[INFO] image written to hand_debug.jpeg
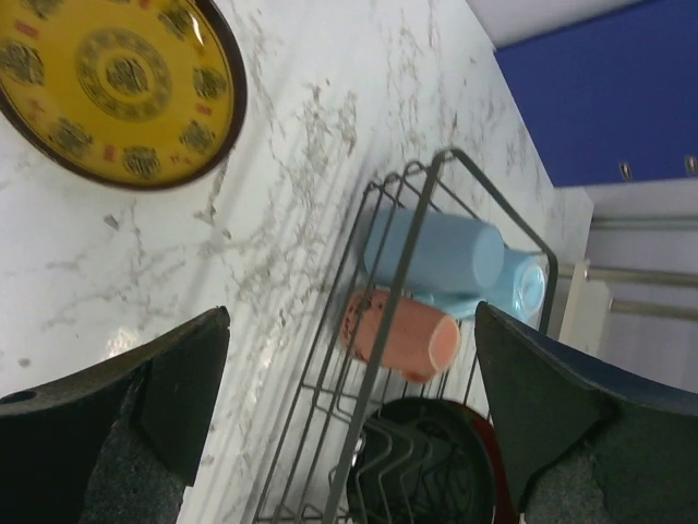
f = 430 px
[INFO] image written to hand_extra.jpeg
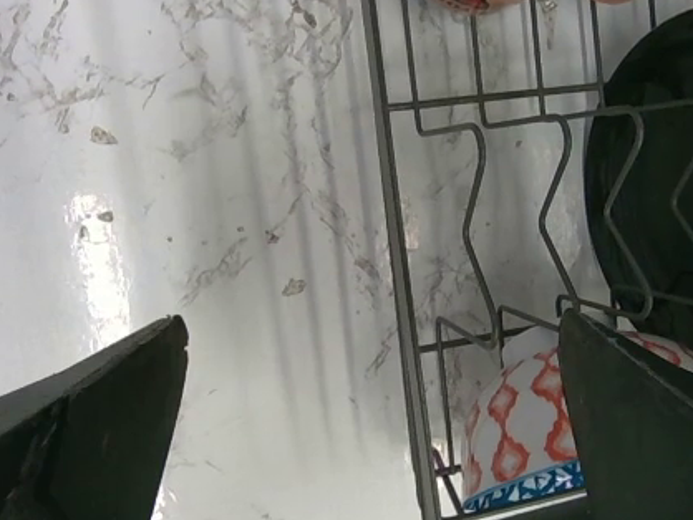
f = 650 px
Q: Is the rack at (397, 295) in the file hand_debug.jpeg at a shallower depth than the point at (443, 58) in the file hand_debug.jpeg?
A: Yes
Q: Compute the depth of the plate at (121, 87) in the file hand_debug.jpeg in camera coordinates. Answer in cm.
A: 26.4 cm or so.
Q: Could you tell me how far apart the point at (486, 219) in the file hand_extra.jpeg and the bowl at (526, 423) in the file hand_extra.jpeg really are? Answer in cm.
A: About 11.7 cm apart.
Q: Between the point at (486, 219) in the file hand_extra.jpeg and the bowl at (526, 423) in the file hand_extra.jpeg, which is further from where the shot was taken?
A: The point at (486, 219) in the file hand_extra.jpeg, by depth.
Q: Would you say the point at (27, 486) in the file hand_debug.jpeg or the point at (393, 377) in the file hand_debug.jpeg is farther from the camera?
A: It's the point at (393, 377) in the file hand_debug.jpeg.
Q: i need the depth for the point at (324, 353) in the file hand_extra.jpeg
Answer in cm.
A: Approximately 30.6 cm.
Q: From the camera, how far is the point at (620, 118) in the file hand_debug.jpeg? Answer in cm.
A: Depth: 57.2 cm.
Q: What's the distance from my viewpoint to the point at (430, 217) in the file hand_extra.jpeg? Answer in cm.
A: I'd estimate 30.7 cm.
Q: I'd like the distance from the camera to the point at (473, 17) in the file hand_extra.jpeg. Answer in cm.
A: 29.5 cm or so.
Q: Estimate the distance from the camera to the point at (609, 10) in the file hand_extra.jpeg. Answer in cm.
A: Roughly 31.2 cm.
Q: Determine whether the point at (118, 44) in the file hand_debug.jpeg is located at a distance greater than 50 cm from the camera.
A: No
